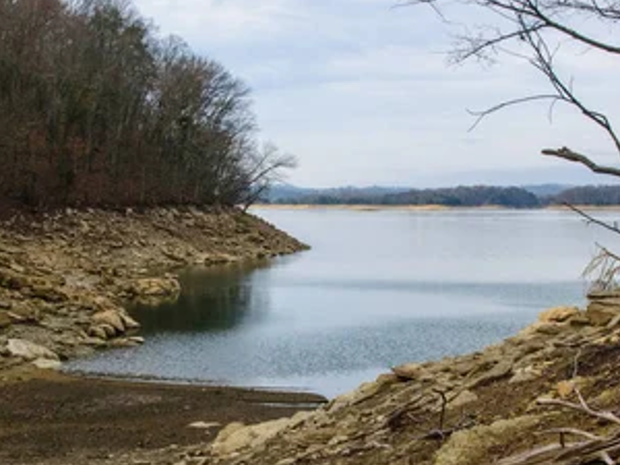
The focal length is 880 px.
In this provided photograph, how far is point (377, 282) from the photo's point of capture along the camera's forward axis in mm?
39436

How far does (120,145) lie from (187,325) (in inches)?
1249

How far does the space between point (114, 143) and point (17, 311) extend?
3280cm

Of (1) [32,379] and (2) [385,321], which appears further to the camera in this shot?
(2) [385,321]

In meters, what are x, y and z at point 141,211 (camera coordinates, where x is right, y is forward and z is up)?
(-9.97, 52.19, 1.19)

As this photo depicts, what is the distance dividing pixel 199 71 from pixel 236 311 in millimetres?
39031

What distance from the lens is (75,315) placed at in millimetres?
24120

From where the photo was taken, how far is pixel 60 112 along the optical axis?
159 ft

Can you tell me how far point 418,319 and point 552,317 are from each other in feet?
44.4

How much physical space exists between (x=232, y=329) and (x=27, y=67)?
85.8ft

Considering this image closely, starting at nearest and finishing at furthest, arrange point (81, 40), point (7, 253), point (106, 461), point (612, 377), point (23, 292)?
point (612, 377) → point (106, 461) → point (23, 292) → point (7, 253) → point (81, 40)

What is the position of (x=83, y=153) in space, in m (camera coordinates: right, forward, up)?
(-12.64, 49.39, 4.35)

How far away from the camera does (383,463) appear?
6.71m

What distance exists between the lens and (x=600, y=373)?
7.45m

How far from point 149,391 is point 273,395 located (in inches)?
86.6

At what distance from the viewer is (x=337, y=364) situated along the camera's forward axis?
1940cm

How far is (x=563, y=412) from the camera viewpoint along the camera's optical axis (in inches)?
245

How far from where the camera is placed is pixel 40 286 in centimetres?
2574

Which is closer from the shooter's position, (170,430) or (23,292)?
(170,430)

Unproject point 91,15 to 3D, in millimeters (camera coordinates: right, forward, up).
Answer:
(-13717, 56073, 13594)

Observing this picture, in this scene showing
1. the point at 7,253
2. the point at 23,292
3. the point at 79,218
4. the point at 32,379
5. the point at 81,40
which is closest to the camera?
the point at 32,379

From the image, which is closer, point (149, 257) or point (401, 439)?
point (401, 439)

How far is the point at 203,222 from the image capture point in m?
57.3
